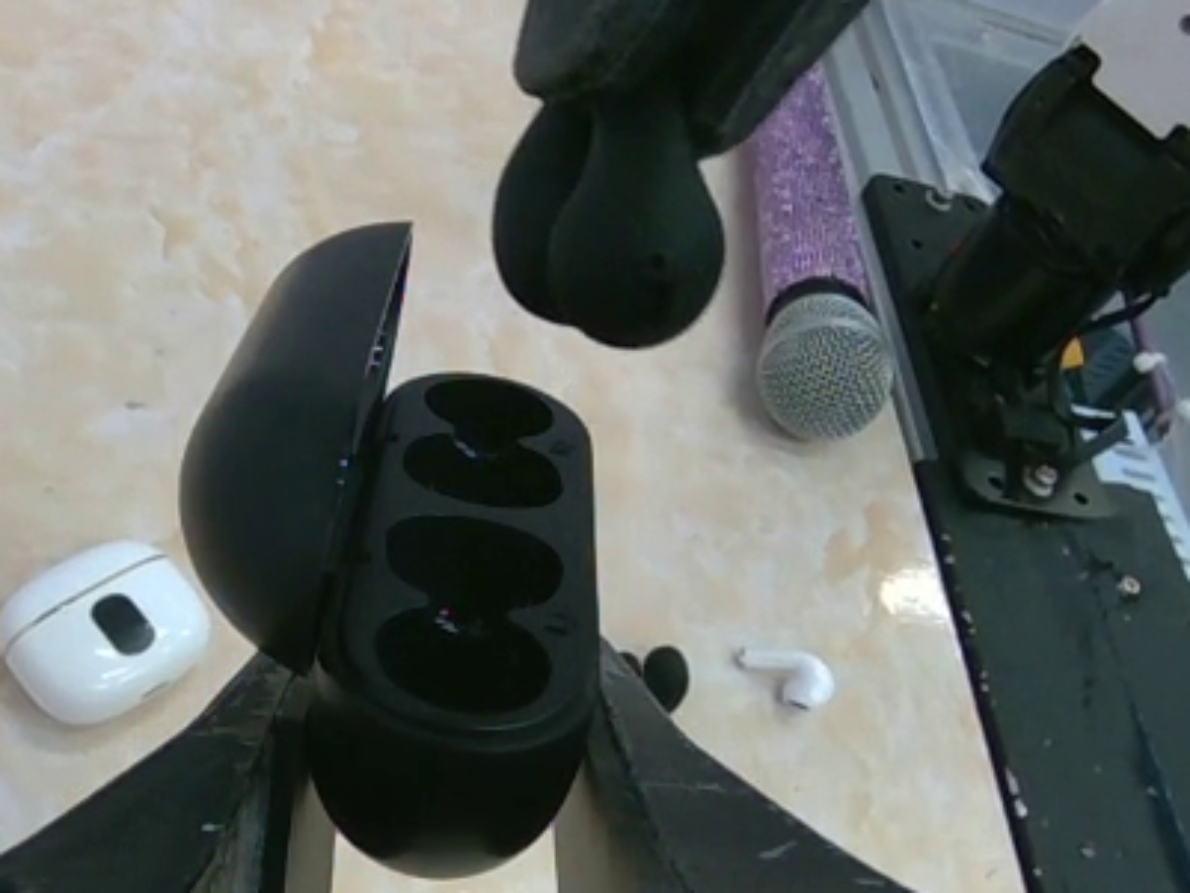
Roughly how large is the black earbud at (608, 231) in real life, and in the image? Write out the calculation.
Physical size ≈ 1.8 cm
Edge pixels: (608, 96), (608, 342)
Size in pixels = 342 − 96 = 246 px
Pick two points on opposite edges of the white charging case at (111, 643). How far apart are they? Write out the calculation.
Physical size ≈ 4.4 cm
Edge pixels: (59, 565), (147, 696)
Size in pixels = √((147 − 59)² + (696 − 565)²) = 158 px
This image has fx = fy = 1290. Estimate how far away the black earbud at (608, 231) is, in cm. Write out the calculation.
Depth = focal length × physical size / size in pixels = 1290 × 1.8 / 246 = 9.4 cm
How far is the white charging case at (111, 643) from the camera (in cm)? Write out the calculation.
Depth = focal length × physical size / size in pixels = 1290 × 4.4 / 158 = 35.9 cm
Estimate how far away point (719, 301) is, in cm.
54.3
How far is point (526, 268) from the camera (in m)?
0.102
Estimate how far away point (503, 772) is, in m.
0.100
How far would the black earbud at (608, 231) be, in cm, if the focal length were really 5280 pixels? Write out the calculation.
Depth = focal length × physical size / size in pixels = 5280 × 1.8 / 246 = 38.6 cm
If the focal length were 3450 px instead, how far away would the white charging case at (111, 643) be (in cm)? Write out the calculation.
Depth = focal length × physical size / size in pixels = 3450 × 4.4 / 158 = 96.1 cm
